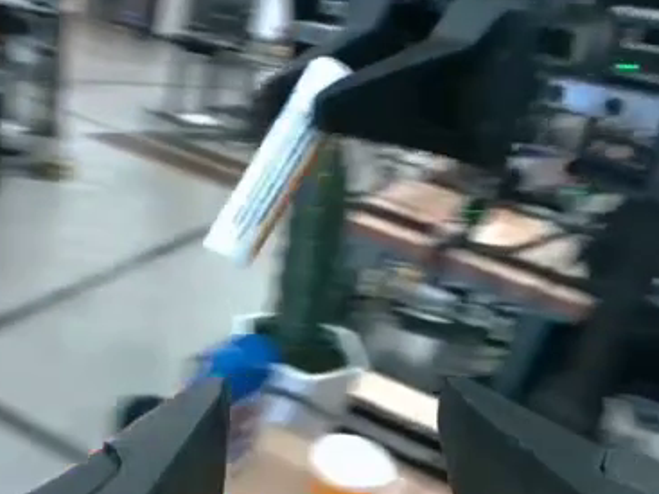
Q: Relative to the hand, does the white bottle at 275,155 fall on the left or right?
A: left
Q: Tell me whether the bottles at 342,478 is above or below the gripper axis in the wrist view, and how far. (in inches)
A: 6.1 inches down
Q: Looking down the gripper's axis, how far ahead of the tips is the white bottle at 275,155? (in inches)
A: about 3.7 inches
Q: Along the approach vector, what's the offset from the TCP to the bottles at 342,478? (in inches)
A: about 7.3 inches
